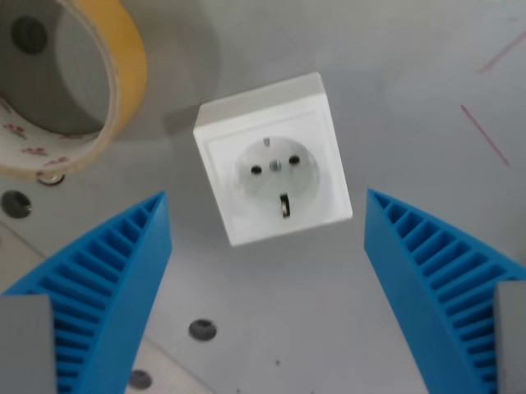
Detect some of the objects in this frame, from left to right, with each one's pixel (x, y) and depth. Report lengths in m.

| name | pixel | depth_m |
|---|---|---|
| yellow tape roll | [27, 151] | 0.241 |
| white power socket | [270, 156] | 0.240 |

